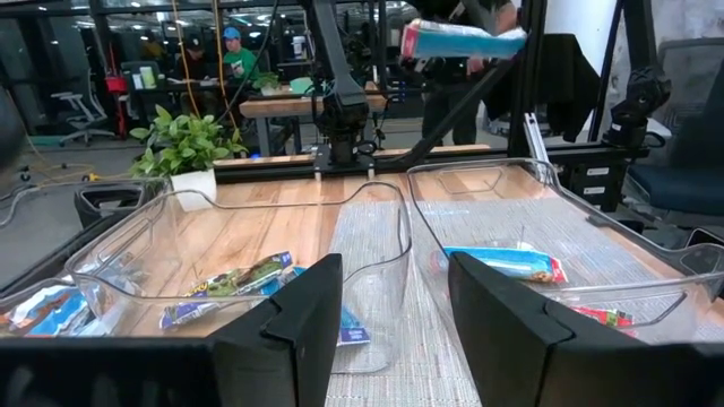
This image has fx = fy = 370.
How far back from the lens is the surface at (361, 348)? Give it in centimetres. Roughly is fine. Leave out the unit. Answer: 32
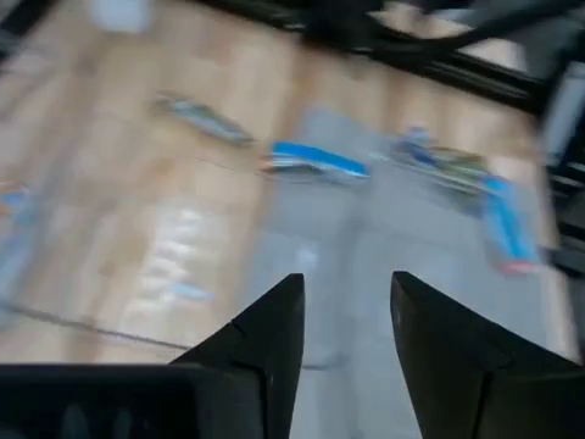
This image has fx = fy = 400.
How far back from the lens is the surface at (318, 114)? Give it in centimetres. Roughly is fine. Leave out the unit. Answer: 55
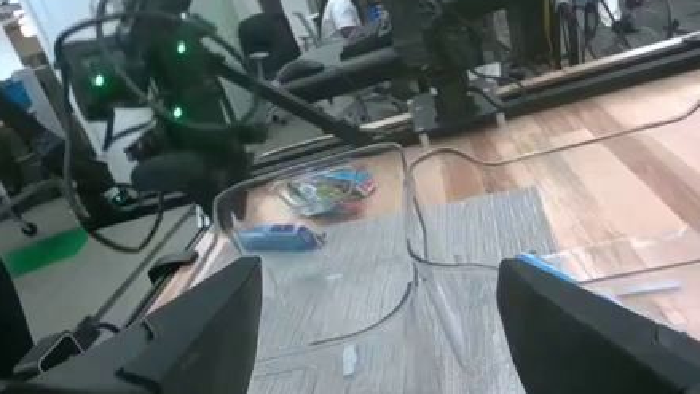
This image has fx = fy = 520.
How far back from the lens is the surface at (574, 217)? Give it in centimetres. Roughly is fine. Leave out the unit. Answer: 46
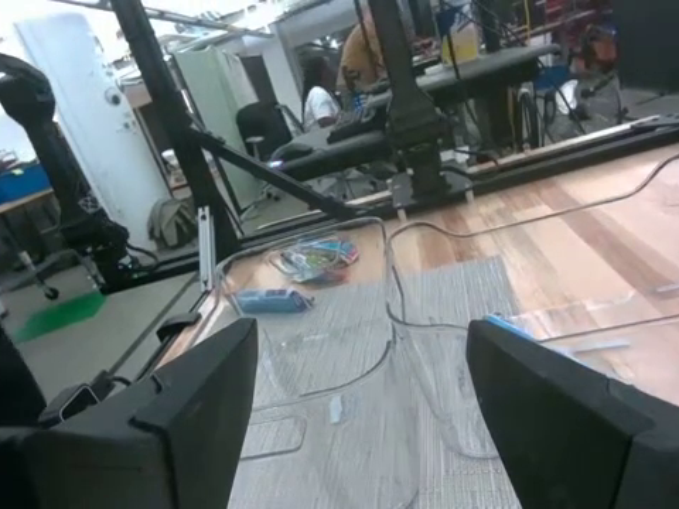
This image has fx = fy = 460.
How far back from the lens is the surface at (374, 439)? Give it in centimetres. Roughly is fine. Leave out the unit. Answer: 34
